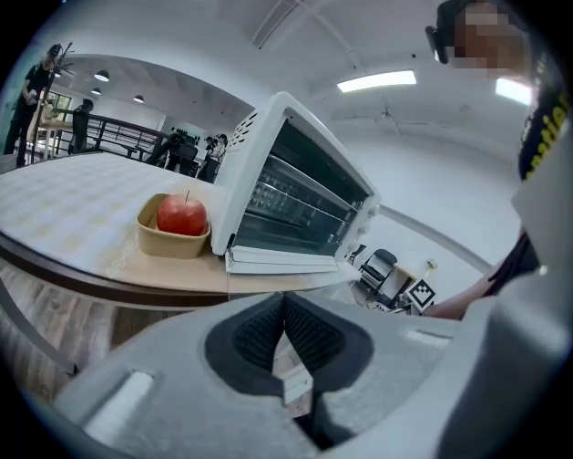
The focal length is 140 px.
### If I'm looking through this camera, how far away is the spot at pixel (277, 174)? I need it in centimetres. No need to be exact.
Maybe 21 cm.

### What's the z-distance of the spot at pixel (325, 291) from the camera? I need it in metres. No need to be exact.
Looks like 0.32 m.

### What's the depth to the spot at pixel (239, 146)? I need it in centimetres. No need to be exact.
I'd estimate 20 cm.

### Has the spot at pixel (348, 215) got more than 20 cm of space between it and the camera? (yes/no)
yes

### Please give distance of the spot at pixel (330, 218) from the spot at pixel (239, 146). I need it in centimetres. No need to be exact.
~26 cm

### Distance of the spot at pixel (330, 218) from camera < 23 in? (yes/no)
yes

